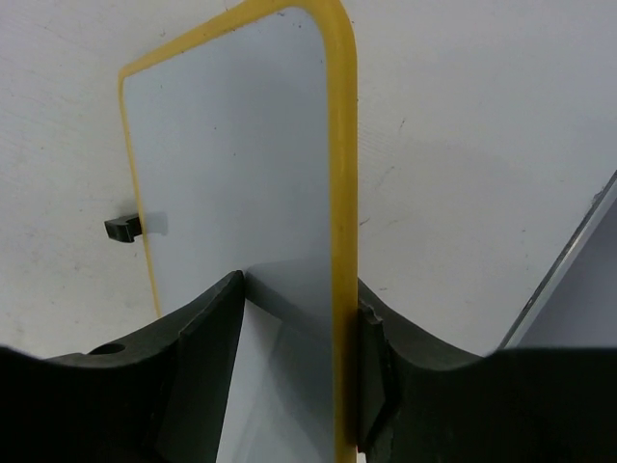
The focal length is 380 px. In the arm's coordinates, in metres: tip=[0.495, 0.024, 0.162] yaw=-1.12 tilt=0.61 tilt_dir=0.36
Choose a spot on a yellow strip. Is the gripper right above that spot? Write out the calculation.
Yellow strip: pixel (345, 279)
Where the gripper would land: (292, 279)
Error right in the picture ≈ 0.014 m
Error up in the picture ≈ 0.018 m
Picture right, in the arm's axes = (cos(yaw), sin(yaw)) = (cos(-1.12), sin(-1.12)) = (0.436, -0.900)
Picture up, in the arm's axes = (-sin(yaw), cos(yaw)) = (0.900, 0.436)
Move = error right * picture right + error up * picture up = 0.014 * (0.436, -0.900) + 0.018 * (0.900, 0.436) = (0.022, -0.005) m
Goal = tip + move = (0.495, 0.024) + (0.022, -0.005) = (0.517, 0.019) m
Distance to move = sqrt(0.022^2 + (-0.005)^2) = 0.023 m
Lined up (within 0.02 m)? 0.023 >= 0.02, so no
